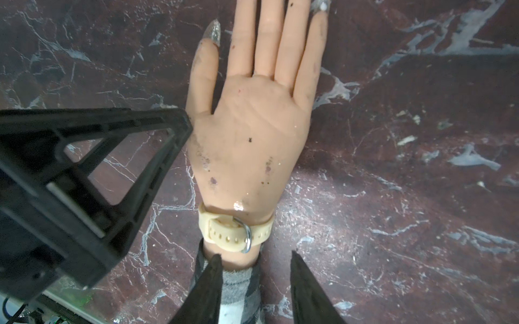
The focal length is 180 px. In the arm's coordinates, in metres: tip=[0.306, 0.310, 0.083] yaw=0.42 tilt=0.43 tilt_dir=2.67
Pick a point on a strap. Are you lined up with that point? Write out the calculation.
Strap: pixel (222, 230)
Where the gripper would land: (269, 230)
Offset right in the picture: about -0.028 m
Offset up in the picture: about 0.004 m
Picture right, in the arm's axes = (cos(yaw), sin(yaw)) = (cos(0.42), sin(0.42)) = (0.913, 0.408)
Picture up, in the arm's axes = (-sin(yaw), cos(yaw)) = (-0.408, 0.913)
Move = offset right * picture right + offset up * picture up = -0.028 * (0.913, 0.408) + 0.004 * (-0.408, 0.913) = (-0.027, -0.008) m
Target = tip + move = (0.306, 0.310) + (-0.027, -0.008) = (0.279, 0.302) m
Distance to move = sqrt((-0.027)^2 + (-0.008)^2) = 0.028 m
Lined up (within 0.02 m)? 0.028 >= 0.02, so no
